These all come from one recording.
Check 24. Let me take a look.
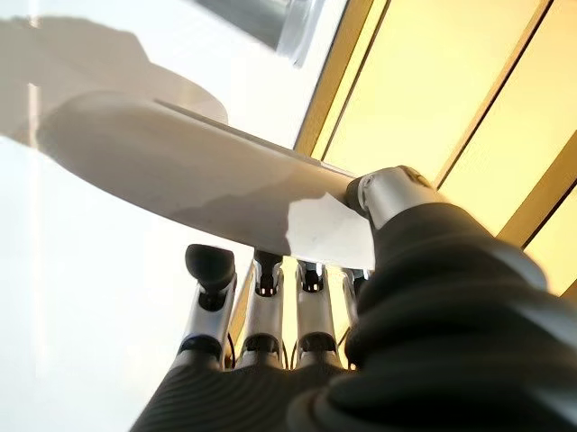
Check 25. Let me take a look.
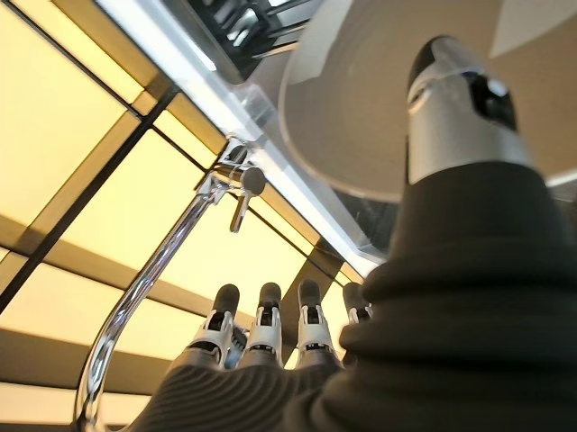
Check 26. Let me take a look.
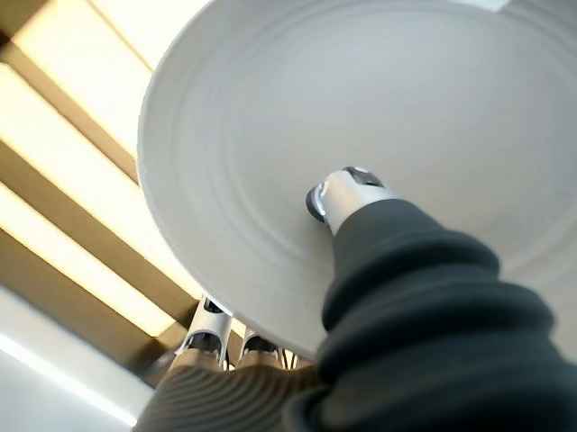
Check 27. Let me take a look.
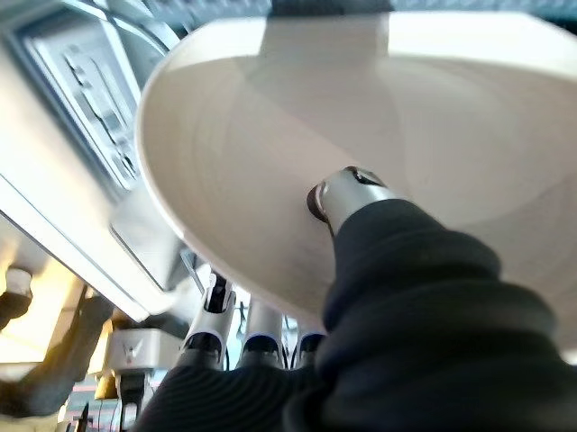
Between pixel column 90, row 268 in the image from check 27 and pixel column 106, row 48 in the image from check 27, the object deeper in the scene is pixel column 90, row 268 in the image from check 27.
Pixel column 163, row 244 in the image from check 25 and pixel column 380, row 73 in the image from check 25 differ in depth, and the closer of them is pixel column 380, row 73 in the image from check 25.
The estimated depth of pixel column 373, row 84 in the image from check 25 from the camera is 0.168 metres.
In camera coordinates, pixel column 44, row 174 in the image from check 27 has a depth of 0.191 metres.
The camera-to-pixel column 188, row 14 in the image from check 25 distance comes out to 0.277 metres.
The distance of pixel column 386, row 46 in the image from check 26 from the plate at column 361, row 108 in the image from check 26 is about 0.037 metres.
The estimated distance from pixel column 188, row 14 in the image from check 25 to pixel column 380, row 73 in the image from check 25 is 0.224 metres.
